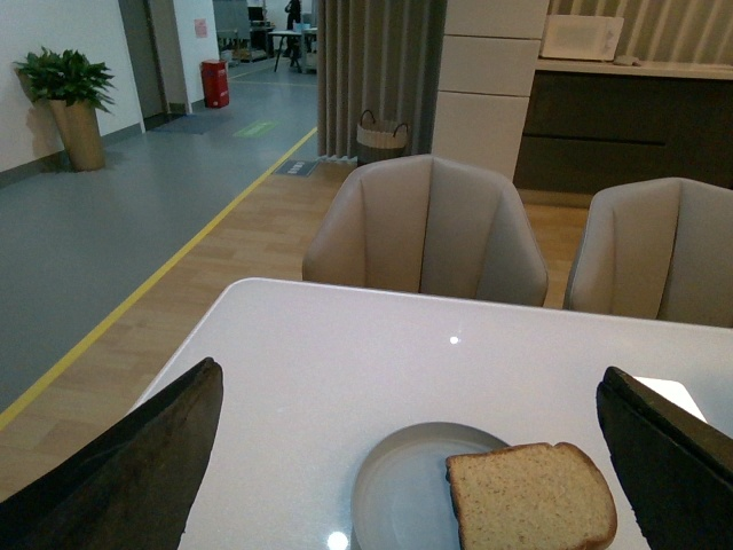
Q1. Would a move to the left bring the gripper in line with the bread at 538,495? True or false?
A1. false

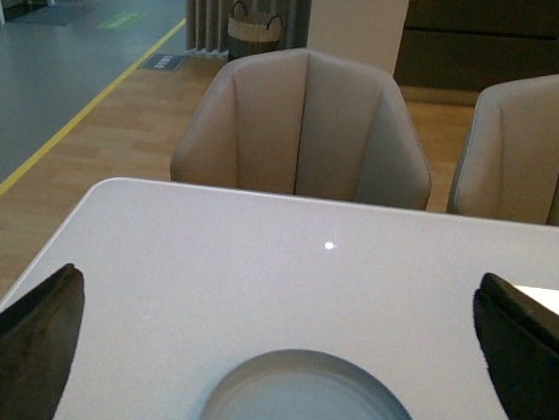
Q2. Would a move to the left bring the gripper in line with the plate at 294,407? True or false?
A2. false

